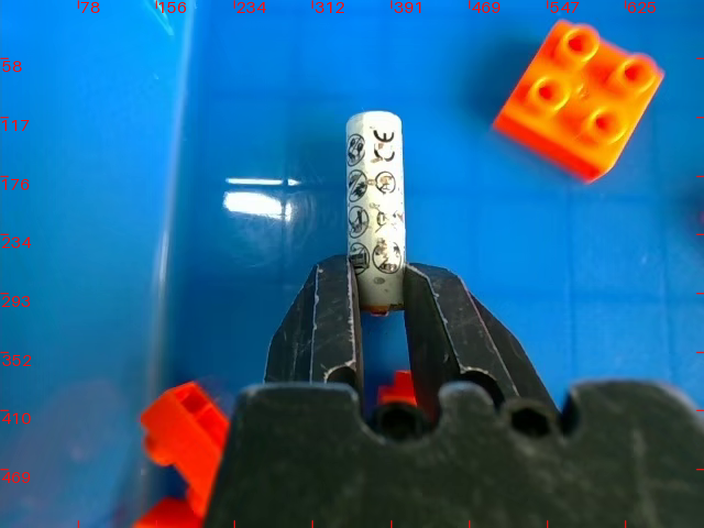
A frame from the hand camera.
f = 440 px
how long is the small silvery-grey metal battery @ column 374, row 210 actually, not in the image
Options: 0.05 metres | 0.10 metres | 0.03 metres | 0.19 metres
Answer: 0.05 metres
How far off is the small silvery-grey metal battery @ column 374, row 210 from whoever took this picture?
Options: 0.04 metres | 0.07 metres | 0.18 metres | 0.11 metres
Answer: 0.11 metres
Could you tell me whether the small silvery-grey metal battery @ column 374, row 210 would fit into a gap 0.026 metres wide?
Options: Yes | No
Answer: Yes
